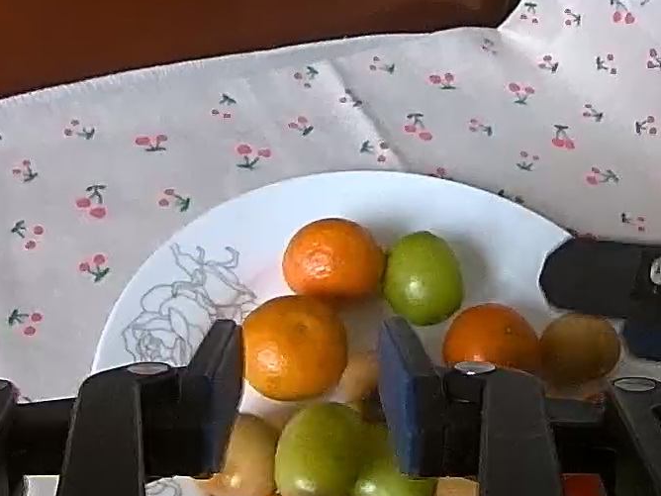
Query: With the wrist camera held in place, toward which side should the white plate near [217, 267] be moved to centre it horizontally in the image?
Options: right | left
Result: right
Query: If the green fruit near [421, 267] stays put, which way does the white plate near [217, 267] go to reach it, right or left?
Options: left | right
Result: right
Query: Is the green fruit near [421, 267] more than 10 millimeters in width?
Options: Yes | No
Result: Yes
